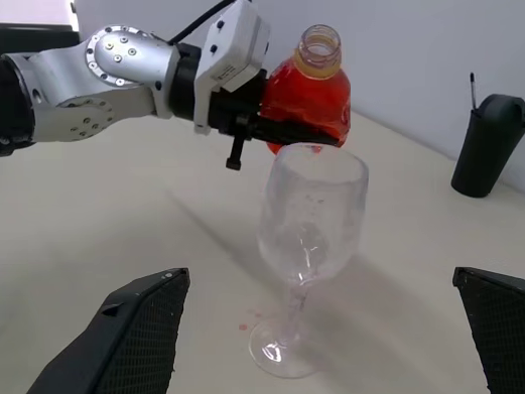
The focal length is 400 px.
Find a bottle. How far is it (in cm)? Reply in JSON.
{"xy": [291, 86], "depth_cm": 29.2}
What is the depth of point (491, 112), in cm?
55.5
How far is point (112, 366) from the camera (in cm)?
6.2
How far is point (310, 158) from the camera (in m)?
0.25
